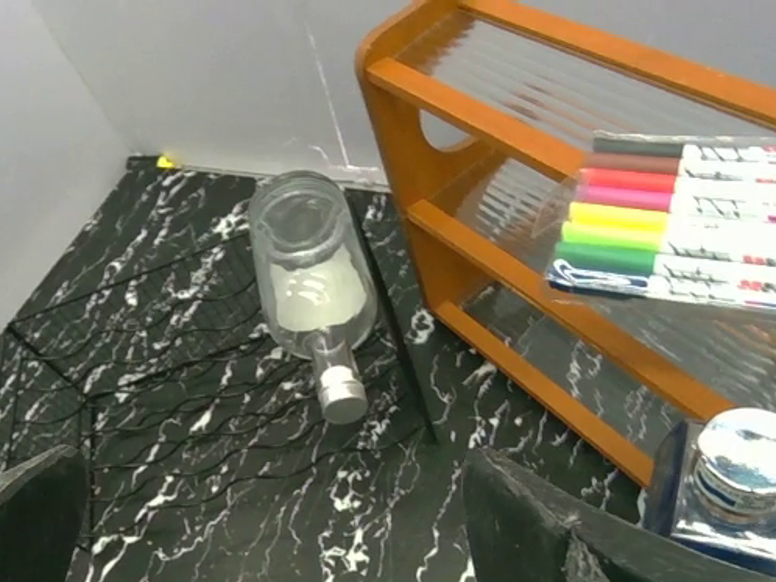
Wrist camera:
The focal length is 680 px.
Question: Is a leftward sweep from the image centre the one that risks meeting the blue bottle at pixel (x=742, y=471)?
Answer: No.

Question: Tapping the blue bottle at pixel (x=742, y=471) on its left side as the camera sees it: will that move the blue bottle at pixel (x=742, y=471) away from the labelled bottle at pixel (x=315, y=281)?
Answer: Yes.

Question: Scanning upward from the bottom edge of the image, which of the blue bottle at pixel (x=742, y=471) or the labelled bottle at pixel (x=315, y=281) do you hit last?
Answer: The labelled bottle.

Question: If the labelled bottle at pixel (x=315, y=281) and the blue bottle at pixel (x=742, y=471) were towed in a line straight toward the camera, would the labelled bottle at pixel (x=315, y=281) be in front?
Answer: No.

